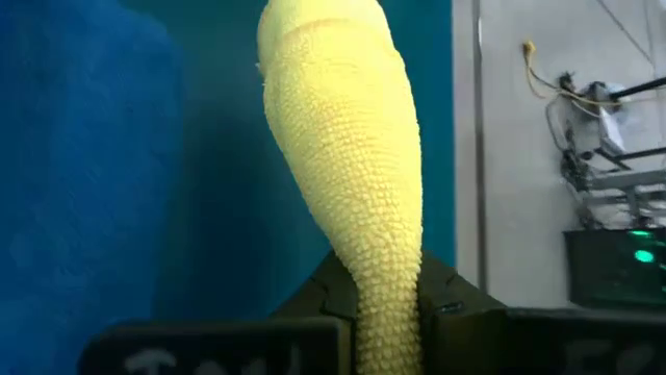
1. Range to the surface at x=370, y=148 in inches? Tell me briefly.
3.4 inches, roughly.
2. Need to know if the surface at x=441, y=327 is further from the camera than the surface at x=84, y=67. Write 1 for yes and 0 for no.
0
3. From the camera's point of view, is the surface at x=626, y=175 or the surface at x=83, y=135 farther away? Answer in a sentence.
The surface at x=626, y=175, it's more distant.
4. So how far away from us is the surface at x=163, y=55 in this picture in inches? Answer in a sentence.
It's roughly 4.8 inches from the lens.
5. Estimate the real-world distance between the surface at x=84, y=67 and the surface at x=370, y=148. Give it in inches. Tell me briefly.
Close to 3.6 inches.
